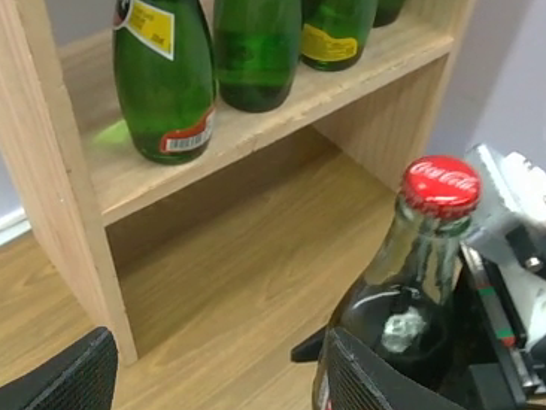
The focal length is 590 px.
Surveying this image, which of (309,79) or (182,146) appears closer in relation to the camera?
(182,146)

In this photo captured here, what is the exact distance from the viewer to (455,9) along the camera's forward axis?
55.7 cm

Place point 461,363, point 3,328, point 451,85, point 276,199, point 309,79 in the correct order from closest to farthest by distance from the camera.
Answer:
point 461,363, point 309,79, point 3,328, point 276,199, point 451,85

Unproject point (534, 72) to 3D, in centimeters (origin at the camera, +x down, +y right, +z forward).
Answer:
(-14.5, 28.9, 67.8)

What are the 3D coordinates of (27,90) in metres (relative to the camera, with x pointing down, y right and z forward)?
(-0.067, -0.143, 0.341)

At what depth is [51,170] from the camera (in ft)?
1.279

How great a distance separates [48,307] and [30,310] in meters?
0.019

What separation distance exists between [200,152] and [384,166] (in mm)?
346

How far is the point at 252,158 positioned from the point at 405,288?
0.539 metres

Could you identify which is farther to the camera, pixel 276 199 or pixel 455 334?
pixel 276 199

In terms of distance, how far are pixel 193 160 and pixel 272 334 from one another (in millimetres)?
227

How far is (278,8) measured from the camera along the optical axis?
42.0cm

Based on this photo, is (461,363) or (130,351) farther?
(130,351)

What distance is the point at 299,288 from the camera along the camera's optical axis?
2.054 ft

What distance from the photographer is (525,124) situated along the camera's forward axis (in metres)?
0.712

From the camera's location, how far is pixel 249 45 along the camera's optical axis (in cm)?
43.7

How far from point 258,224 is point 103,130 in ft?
0.874

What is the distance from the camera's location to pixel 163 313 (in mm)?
593

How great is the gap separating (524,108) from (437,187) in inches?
22.26

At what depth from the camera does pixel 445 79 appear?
0.608 m

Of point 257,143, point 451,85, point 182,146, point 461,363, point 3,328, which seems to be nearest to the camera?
point 461,363

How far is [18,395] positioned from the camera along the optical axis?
9.4cm

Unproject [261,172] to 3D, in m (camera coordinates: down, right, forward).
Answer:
(-0.040, -0.015, 0.744)
